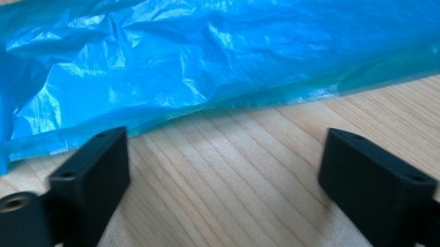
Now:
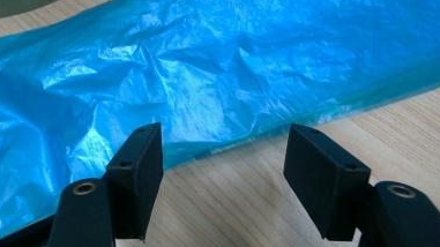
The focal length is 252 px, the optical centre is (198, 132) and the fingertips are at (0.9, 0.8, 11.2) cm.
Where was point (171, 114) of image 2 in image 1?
[128, 81]
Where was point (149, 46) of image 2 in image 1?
[117, 17]
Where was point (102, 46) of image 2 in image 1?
[70, 15]
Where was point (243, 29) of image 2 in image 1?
[216, 7]
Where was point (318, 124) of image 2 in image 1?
[287, 104]
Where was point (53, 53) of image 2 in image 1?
[23, 20]
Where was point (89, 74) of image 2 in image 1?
[53, 40]
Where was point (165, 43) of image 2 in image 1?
[134, 15]
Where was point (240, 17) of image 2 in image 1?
out of view
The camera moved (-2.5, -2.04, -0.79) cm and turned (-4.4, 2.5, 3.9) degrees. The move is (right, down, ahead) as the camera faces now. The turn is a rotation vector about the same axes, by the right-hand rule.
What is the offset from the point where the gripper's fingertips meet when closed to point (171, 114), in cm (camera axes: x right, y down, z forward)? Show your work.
Match in image 1: (128, 81)
Lens distortion: small
With the camera's turn undone = (128, 81) rotated by (4.4, -2.5, -3.9) degrees = (110, 65)
Parallax in x = 110 - 171 = -61 px
Pixels from centre = 110 - 198 = -88 px
Depth = (focal length × move right - pixels from centre × move ahead) / parallax = (252 × (-2.5) - (-88) × (-0.79)) / (-61) = (-630 - 69.52) / (-61) = -699.52 / (-61) = 11.5 cm
Right of the camera = (x - centre x) × depth / focal length = (171 - 198) × 11.5 / 252 = -1.2 cm
Down from the camera = (y - centre y) × depth / focal length = (114 - 132) × 11.5 / 252 = -0.8 cm
From the fingertips = (right, down, depth) - fingertips = (-1.2, -0.8, 11.5) - (0.9, 0.8, 11.2) = (-2.1, -1.6, 0.3) cm
Between the fingers? maybe
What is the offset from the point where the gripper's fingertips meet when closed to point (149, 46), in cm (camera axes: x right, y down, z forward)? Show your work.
Match in image 1: (117, 17)
Lens distortion: small
With the camera's turn undone = (117, 17) rotated by (4.4, -2.5, -3.9) degrees = (92, -3)
Parallax in x = 92 - 149 = -57 px
Pixels from centre = 92 - 198 = -106 px
Depth = (focal length × move right - pixels from centre × move ahead) / parallax = (252 × (-2.5) - (-106) × (-0.79)) / (-57) = (-630 - 83.74) / (-57) = -713.74 / (-57) = 12.5 cm
Right of the camera = (x - centre x) × depth / focal length = (149 - 198) × 12.5 / 252 = -2.4 cm
Down from the camera = (y - centre y) × depth / focal length = (46 - 132) × 12.5 / 252 = -4.3 cm
From the fingertips = (right, down, depth) - fingertips = (-2.4, -4.3, 12.5) - (0.9, 0.8, 11.2) = (-3.3, -5.1, 1.3) cm
Between the fingers? no
